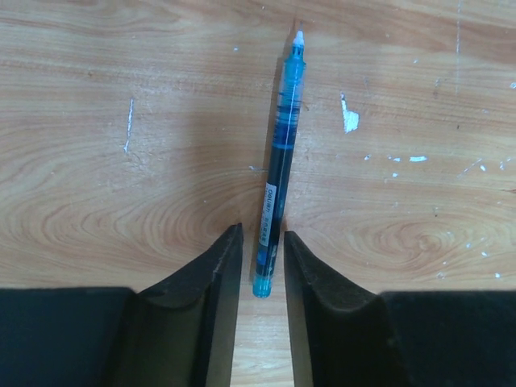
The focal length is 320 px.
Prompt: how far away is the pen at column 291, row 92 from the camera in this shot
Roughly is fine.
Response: 127 mm from the camera.

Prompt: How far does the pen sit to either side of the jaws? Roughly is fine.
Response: About 12 mm right, I think.

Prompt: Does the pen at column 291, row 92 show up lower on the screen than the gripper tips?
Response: No.

